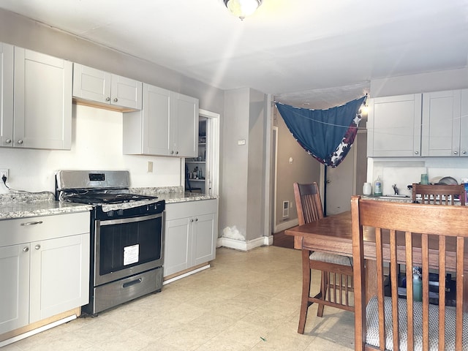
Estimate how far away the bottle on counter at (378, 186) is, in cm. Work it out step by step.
Edge pixels: (378, 176), (378, 196)
Physical size ≈ 25.6 cm
Apparent size = 196 − 176 = 20 px
Focal length ≈ 330 px
Distance from the camera = focal length × physical size ÷ apparent size = 330 × 25.6 ÷ 20 = 422.4 cm
